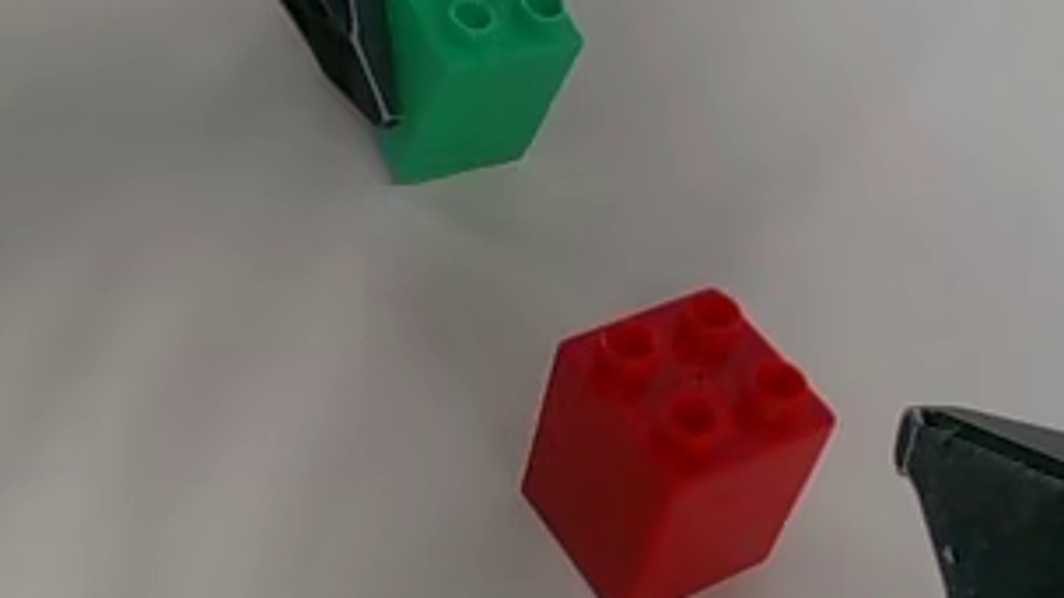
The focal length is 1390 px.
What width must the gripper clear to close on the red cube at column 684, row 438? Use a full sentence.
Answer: The red cube at column 684, row 438 has a width of 0.047 meters.
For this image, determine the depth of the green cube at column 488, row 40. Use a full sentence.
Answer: The distance between the lens and the green cube at column 488, row 40 is 0.265 meters.
